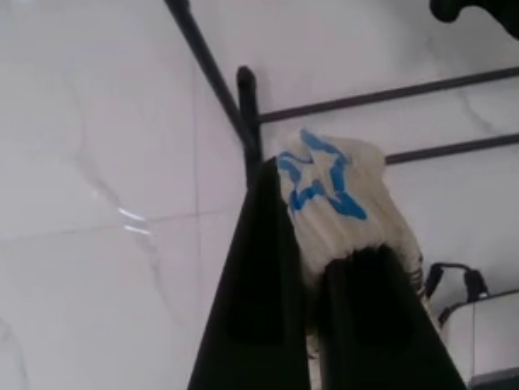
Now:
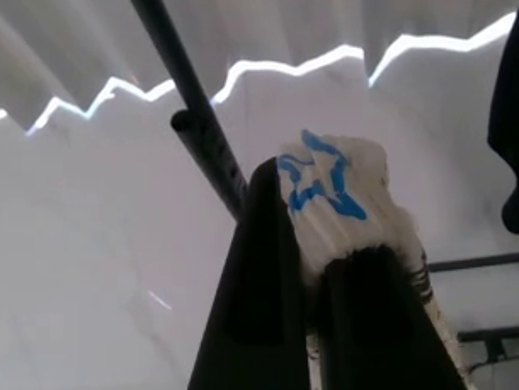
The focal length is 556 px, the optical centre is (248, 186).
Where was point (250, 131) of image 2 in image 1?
out of view
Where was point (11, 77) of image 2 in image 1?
out of view
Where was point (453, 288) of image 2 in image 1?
[395, 118]
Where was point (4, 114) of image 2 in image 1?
out of view
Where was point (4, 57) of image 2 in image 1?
out of view
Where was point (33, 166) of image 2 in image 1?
out of view
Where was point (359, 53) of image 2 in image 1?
out of view
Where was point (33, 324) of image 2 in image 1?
out of view
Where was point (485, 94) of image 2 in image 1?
out of view
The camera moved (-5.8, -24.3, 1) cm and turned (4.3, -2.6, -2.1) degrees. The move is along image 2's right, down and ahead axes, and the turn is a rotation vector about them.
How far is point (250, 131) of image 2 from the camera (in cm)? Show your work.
In image 1: out of view, so can't triangulate
Depth by eye ≈ 134.3 cm
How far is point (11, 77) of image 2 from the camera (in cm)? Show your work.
In image 1: out of view, so can't triangulate
Depth by eye ≈ 141.3 cm
